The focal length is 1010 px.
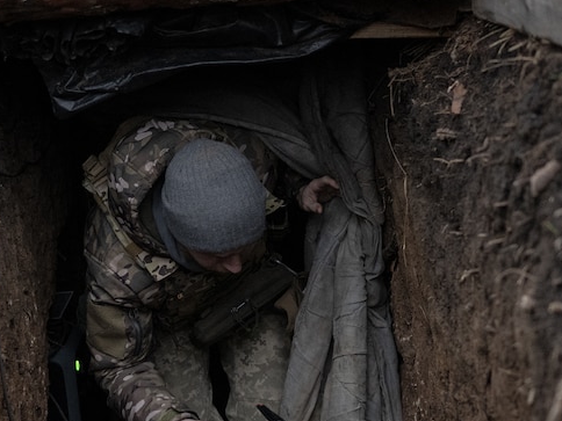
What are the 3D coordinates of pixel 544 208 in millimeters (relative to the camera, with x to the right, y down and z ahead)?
(602, -6, 2384)

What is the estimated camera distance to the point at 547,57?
8.48ft

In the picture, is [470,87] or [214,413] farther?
[214,413]

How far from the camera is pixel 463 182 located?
3.00 meters

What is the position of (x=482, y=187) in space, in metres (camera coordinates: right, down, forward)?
(0.55, -0.06, 2.84)

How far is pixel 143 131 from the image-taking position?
148 inches

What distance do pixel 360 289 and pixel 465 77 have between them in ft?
3.42

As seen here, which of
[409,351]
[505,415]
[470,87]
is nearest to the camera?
[505,415]

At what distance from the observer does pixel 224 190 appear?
3.46 m

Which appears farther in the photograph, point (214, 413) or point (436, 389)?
point (214, 413)

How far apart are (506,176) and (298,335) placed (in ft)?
4.88

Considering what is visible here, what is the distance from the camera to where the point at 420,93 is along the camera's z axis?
344 cm

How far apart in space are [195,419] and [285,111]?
47.9 inches

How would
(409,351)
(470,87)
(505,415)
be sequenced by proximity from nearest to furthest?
(505,415) < (470,87) < (409,351)

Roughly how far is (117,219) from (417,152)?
1.16 m

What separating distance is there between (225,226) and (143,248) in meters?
0.46

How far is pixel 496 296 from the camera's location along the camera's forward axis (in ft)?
8.68

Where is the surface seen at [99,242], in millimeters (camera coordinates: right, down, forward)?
(-704, 126, 3871)

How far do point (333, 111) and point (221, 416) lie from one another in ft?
4.73

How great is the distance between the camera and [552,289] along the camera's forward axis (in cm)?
227

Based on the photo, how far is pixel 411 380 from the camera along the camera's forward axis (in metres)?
3.73

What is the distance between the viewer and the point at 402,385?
12.7ft

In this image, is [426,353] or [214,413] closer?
[426,353]
